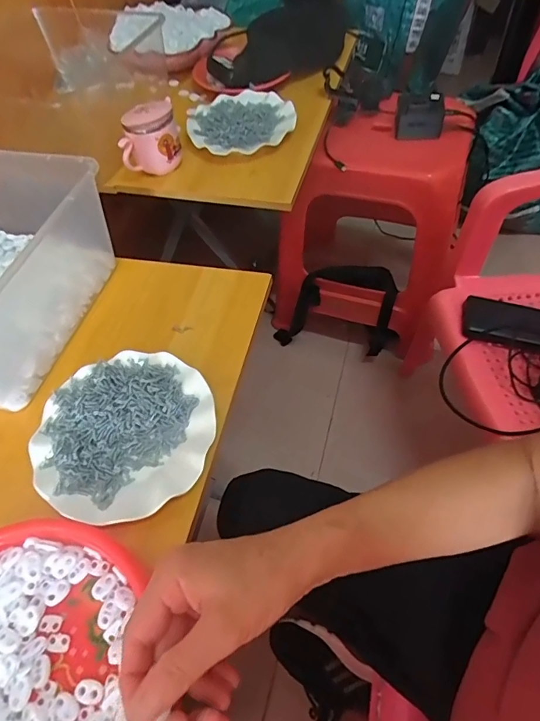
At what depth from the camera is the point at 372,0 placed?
100.7cm

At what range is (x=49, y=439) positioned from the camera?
44.9 cm

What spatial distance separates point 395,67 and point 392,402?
0.798m

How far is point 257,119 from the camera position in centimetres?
74.1

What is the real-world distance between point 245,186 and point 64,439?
442 mm

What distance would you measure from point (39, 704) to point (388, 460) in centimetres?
68.9

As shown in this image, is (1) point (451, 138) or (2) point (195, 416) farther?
(1) point (451, 138)

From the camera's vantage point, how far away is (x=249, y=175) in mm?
674

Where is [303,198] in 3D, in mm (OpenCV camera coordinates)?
(65, -310, 845)

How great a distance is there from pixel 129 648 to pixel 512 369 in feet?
2.149

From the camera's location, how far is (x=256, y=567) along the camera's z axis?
0.861 feet

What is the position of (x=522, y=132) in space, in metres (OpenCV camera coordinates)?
(0.573, -0.517, 1.000)

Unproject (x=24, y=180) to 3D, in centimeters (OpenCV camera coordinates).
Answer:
(-30.6, -22.4, 55.0)

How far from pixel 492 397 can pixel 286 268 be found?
516 millimetres

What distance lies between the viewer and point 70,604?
0.381 metres

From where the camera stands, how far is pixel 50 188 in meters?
0.552

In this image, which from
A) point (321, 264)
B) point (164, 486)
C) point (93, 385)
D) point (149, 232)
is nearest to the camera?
point (164, 486)

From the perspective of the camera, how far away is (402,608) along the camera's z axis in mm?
437

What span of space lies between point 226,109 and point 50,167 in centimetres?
36.1

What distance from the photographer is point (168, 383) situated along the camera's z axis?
475 mm

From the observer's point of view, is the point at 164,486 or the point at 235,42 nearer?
the point at 164,486

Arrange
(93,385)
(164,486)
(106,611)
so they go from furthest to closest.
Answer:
(93,385), (164,486), (106,611)

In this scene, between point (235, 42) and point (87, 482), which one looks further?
point (235, 42)
